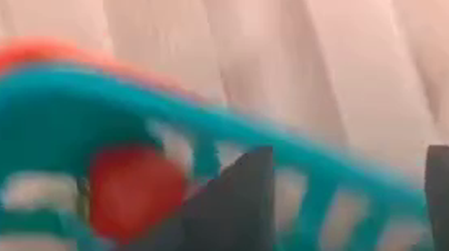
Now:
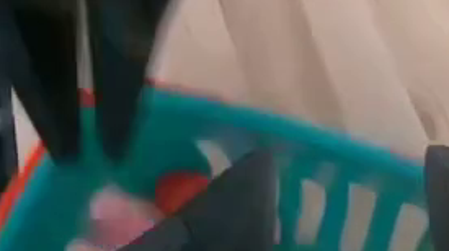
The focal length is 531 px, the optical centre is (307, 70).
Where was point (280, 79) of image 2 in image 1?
[252, 22]
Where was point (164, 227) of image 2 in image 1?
on the gripper
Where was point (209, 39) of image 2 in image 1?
out of view
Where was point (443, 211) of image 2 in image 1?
on the gripper
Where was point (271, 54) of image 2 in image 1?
out of view
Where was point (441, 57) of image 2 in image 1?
out of view
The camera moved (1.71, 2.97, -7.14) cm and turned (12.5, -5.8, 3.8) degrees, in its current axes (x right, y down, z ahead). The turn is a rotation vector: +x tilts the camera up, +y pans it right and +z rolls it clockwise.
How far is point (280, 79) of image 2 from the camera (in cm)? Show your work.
In image 1: (252, 22)
Lens distortion: small
Corrected for the turn = (252, 22) rotated by (-12.5, 5.8, -3.8) degrees = (307, 140)
Disparity in y = 140 − 79 = 61 px
Pixels from centre = 140 − 70 = 70 px
Depth = (focal length × move down − pixels from centre × move ahead) / disparity = (531 × 2.97 − 70 × (-7.14)) / 61 = (1577.07 − (-499.8)) / 61 = 2076.87 / 61 = 34.0 cm
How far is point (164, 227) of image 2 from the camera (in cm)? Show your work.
In image 1: it moves with the camera, so can't triangulate
Depth by eye ≈ 6.9 cm
